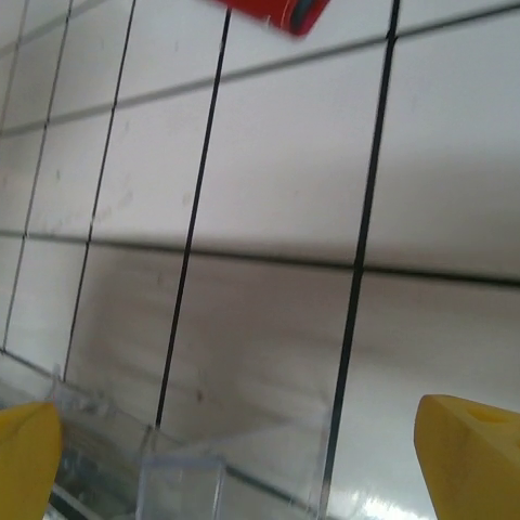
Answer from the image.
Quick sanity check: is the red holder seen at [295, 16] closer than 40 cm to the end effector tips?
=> yes
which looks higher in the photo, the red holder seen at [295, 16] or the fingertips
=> the red holder seen at [295, 16]
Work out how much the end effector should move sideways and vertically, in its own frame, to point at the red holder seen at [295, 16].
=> 3.0 cm to the right and 8.7 cm up
